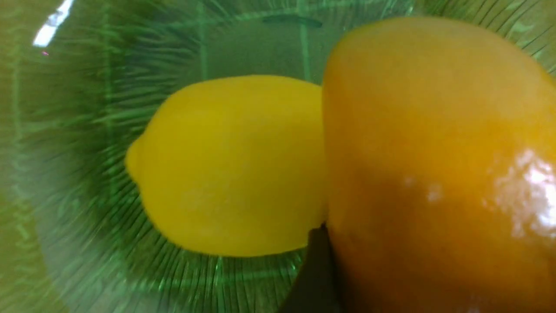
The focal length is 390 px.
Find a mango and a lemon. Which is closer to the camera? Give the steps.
Mango: pixel (438, 165), depth ≈ 8.0 cm
Lemon: pixel (230, 165), depth ≈ 13.0 cm
Depths: 8.0 < 13.0
Closer: mango
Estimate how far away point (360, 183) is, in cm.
8.9
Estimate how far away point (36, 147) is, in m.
0.18
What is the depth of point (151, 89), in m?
0.20
